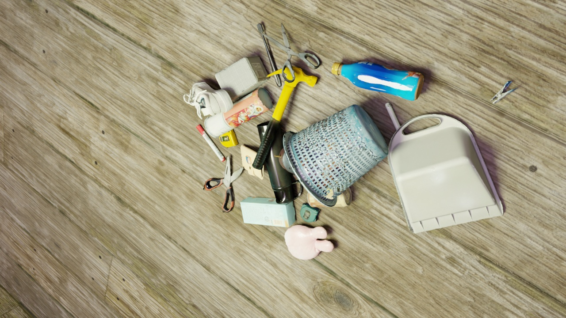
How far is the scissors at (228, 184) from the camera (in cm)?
135.4
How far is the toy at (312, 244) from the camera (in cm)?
123.9
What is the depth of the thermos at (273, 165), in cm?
119.7
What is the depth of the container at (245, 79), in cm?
114.8
